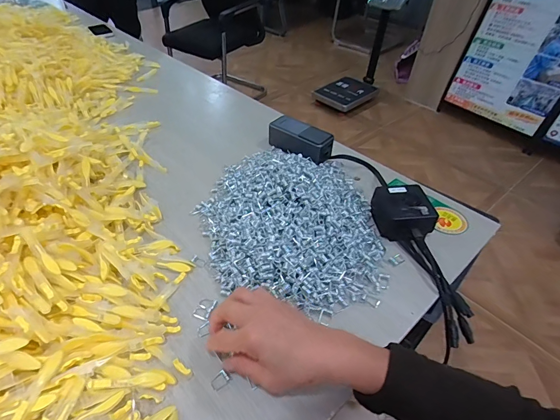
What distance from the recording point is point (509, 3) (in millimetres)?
2180

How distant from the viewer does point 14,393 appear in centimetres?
32.4

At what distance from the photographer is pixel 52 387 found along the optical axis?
1.114 ft

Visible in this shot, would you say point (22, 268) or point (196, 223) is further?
point (196, 223)

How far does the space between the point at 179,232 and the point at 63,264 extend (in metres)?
0.168

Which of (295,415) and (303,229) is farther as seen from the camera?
(303,229)

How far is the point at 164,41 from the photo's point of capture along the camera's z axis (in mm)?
2144

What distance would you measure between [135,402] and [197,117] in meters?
0.659

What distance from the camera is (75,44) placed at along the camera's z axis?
962 millimetres

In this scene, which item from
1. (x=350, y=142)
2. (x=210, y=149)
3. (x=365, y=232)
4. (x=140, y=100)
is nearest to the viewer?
(x=365, y=232)

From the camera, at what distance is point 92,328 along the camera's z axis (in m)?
0.394

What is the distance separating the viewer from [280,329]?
0.330m

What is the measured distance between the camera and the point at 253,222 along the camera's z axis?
49.0cm

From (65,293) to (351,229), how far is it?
1.302 ft

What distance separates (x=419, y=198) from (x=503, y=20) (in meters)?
2.329

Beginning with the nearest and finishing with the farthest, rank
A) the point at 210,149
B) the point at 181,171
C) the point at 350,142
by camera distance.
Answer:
the point at 181,171, the point at 210,149, the point at 350,142

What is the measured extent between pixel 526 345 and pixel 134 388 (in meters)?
1.316

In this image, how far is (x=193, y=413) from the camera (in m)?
0.353

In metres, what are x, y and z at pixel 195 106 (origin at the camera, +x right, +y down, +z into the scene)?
(-0.224, -0.272, 0.881)

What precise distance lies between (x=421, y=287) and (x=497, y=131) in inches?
87.38

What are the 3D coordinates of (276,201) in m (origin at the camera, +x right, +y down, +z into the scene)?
(-0.007, -0.012, 0.518)

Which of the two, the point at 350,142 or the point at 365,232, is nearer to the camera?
the point at 365,232

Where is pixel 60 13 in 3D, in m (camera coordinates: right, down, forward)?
(-0.930, -0.836, 1.378)
